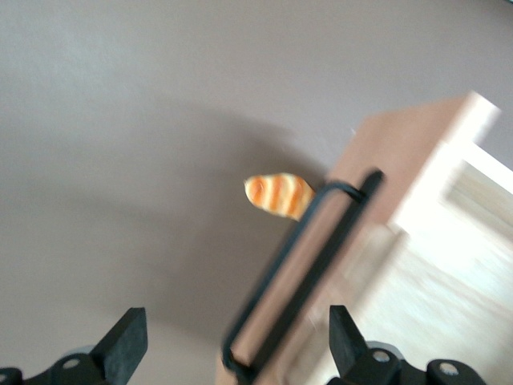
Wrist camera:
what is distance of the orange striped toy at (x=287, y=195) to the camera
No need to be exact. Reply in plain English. Around 458mm.
